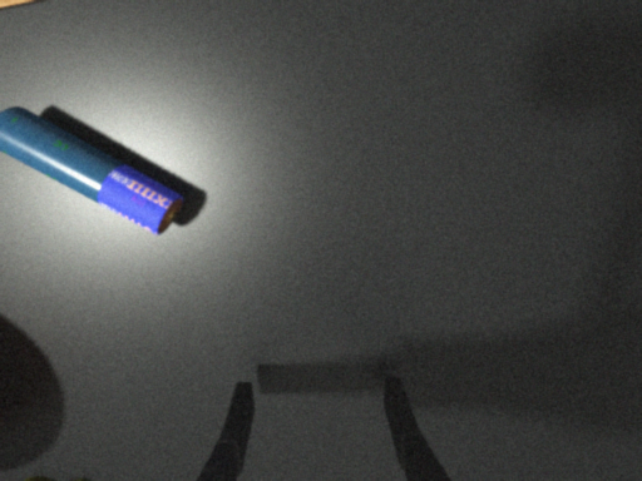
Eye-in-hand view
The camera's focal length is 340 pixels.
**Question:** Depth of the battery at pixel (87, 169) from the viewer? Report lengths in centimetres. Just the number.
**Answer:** 12.3

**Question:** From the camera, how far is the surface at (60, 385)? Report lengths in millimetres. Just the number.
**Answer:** 172

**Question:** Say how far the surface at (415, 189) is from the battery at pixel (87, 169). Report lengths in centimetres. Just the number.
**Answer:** 12.6

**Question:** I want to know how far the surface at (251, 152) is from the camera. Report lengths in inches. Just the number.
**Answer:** 5.4

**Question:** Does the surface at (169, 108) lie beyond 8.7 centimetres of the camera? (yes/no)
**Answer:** Yes

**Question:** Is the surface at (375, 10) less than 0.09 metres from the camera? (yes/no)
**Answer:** No

